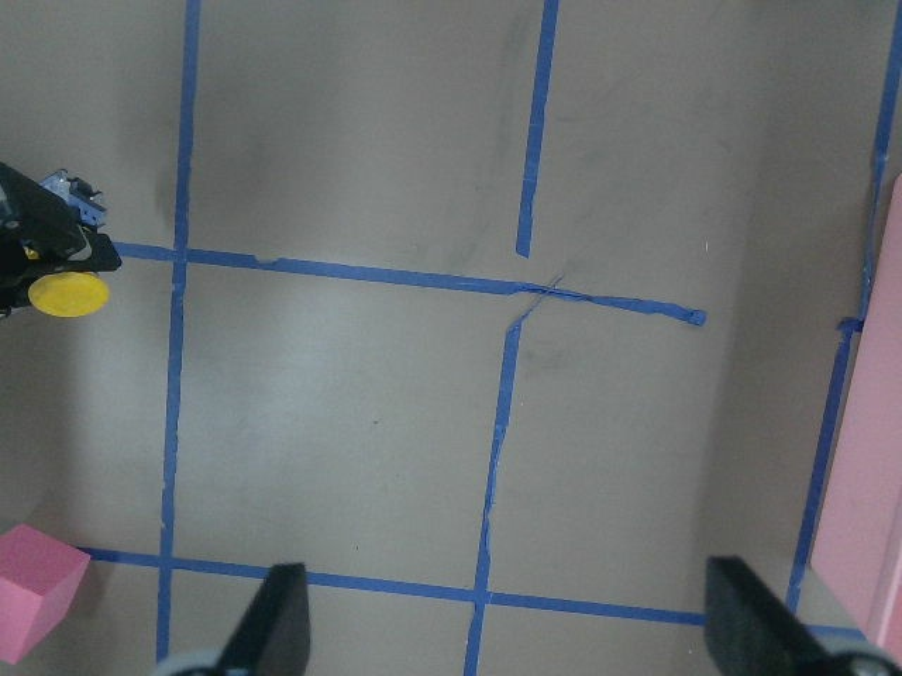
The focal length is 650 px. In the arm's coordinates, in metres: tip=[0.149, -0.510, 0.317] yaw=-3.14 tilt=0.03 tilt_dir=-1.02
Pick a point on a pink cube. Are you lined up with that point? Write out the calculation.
Pink cube: at (42, 571)
Where the gripper would land: (480, 384)
Gap right in the picture ≈ -0.316 m
Gap up in the picture ≈ -0.125 m
Picture right, in the arm's axes = (cos(yaw), sin(yaw)) = (cos(-3.14), sin(-3.14)) = (-1.000, -0.002)
Picture up, in the arm's axes = (-sin(yaw), cos(yaw)) = (0.002, -1.000)
Move = gap right · picture right + gap up · picture up = -0.316 · (-1.000, -0.002) + (-0.125) · (0.002, -1.000) = (0.316, 0.126) m
Goal = tip + move = (0.149, -0.510) + (0.316, 0.126) = (0.465, -0.384) m
Length of the move = √(0.316² + 0.126²) = 0.340 m
Lined up (within 0.02 m)? 0.340 ≥ 0.02, so no
